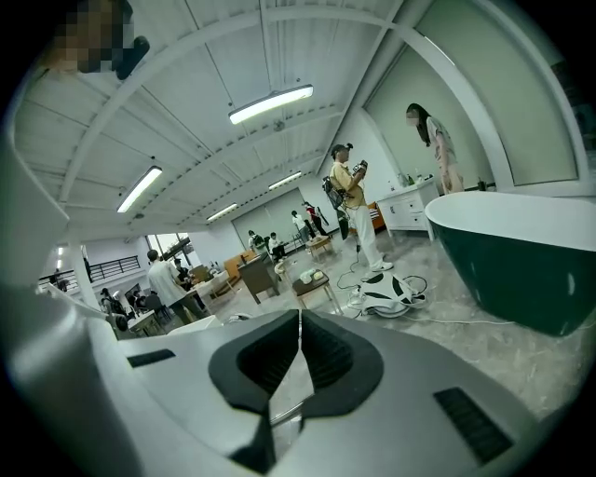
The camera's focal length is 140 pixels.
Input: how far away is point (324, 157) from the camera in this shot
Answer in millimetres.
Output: It's 4457 mm away.
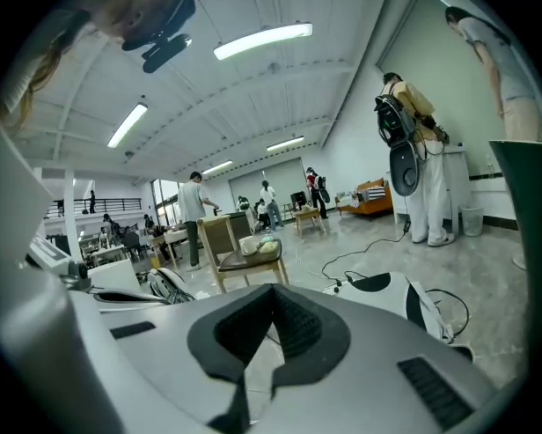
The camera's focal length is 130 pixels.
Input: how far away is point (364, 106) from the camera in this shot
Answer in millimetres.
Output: It's 1857 mm away.
